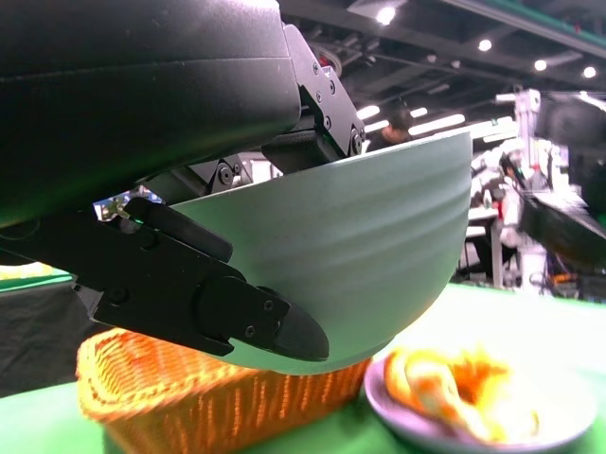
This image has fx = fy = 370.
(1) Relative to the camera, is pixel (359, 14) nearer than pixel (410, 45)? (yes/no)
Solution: yes
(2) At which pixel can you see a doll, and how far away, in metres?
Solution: no doll in this image
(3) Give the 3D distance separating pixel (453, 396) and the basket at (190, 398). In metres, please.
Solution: 0.19 m
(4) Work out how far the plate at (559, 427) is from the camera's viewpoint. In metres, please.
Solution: 0.27 m
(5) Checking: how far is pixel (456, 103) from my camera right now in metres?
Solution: 5.96 m
